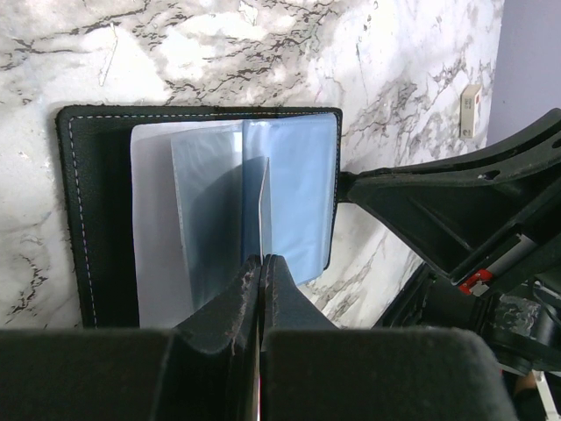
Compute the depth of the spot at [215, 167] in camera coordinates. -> Around 158 mm.
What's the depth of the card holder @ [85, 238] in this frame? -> 128 mm from the camera.
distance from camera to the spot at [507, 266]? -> I'd say 203 mm.
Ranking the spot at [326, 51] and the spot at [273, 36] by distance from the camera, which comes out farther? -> That would be the spot at [326, 51].
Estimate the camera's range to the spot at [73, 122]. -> It's roughly 118 mm from the lens.
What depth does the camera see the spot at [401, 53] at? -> 288 mm from the camera.
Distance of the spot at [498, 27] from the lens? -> It's about 497 mm away.
